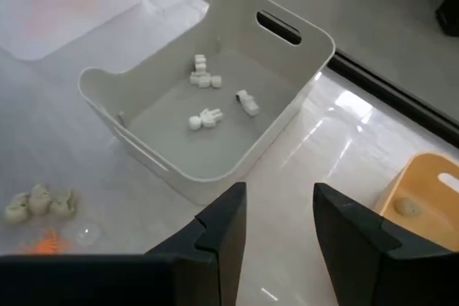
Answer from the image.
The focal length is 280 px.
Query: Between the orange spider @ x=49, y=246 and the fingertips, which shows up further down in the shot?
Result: In the shot, the orange spider @ x=49, y=246 appears further down.
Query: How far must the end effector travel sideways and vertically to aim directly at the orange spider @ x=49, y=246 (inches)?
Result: 6.9 in left and 3.5 in down should do it.
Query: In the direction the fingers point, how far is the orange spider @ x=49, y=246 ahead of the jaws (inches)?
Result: About 3.1 in, forward only.
